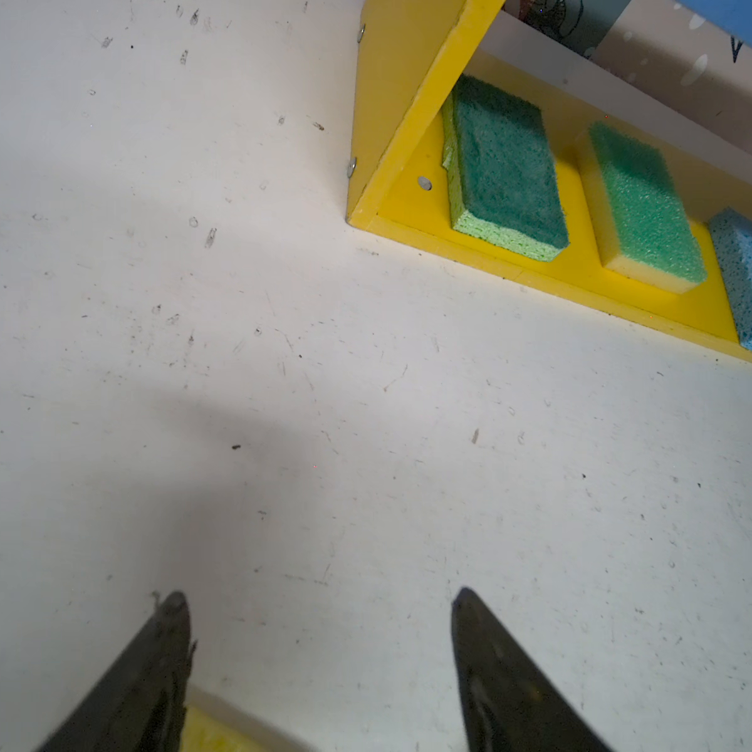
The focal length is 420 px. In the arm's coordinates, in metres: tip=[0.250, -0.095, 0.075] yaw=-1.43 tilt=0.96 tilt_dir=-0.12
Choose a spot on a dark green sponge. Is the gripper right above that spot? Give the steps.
Dark green sponge: at (504, 170)
Spot straight below the gripper: (255, 597)
Error right in the picture ≈ 0.128 m
Error up in the picture ≈ 0.209 m
Picture right, in the arm's axes = (cos(yaw), sin(yaw)) = (cos(-1.43), sin(-1.43)) = (0.140, -0.990)
Picture up, in the arm's axes = (-sin(yaw), cos(yaw)) = (0.990, 0.140)
Move = error right · picture right + error up · picture up = 0.128 · (0.140, -0.990) + 0.209 · (0.990, 0.140) = (0.225, -0.097) m
Target = tip + move = (0.250, -0.095) + (0.225, -0.097) = (0.475, -0.192) m
Length of the move = √(0.225² + (-0.097)²) = 0.245 m
Lined up (within 0.02 m)? 0.245 ≥ 0.02, so no
